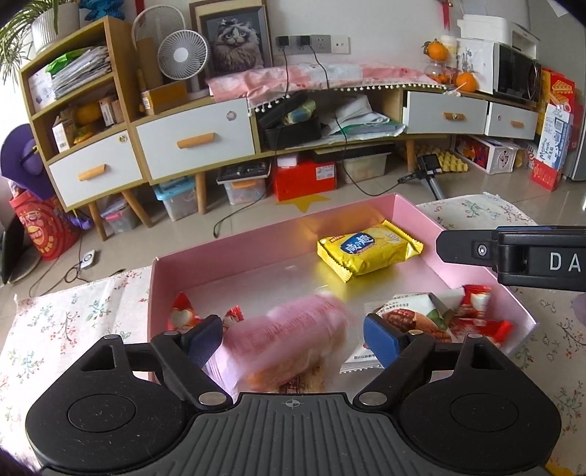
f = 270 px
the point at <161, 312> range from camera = 0.192 meters.
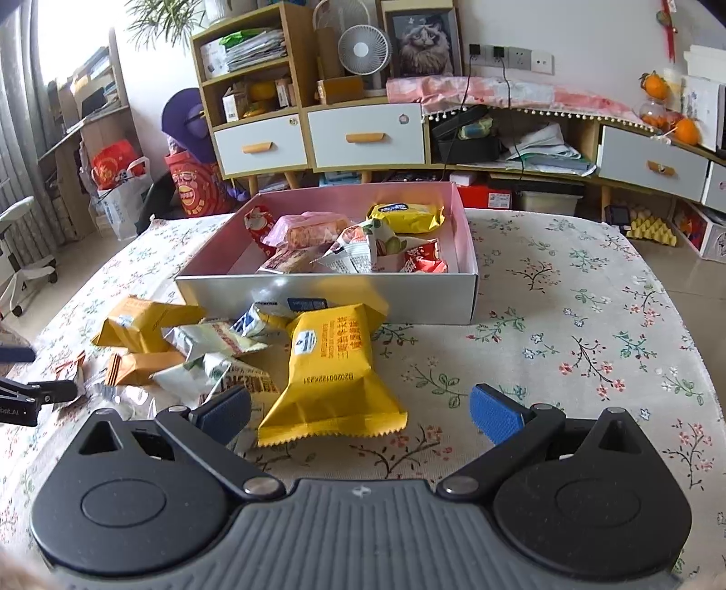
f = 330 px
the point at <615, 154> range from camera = 0.714 meters.
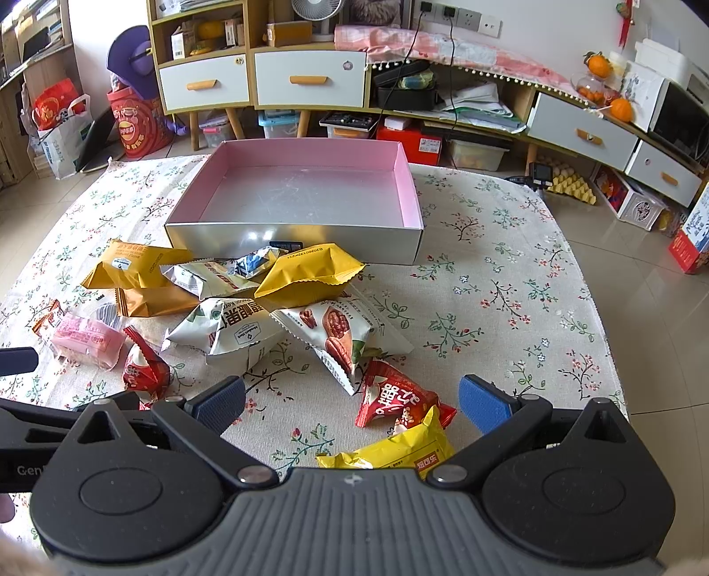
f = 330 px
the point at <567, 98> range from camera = 0.752 meters.
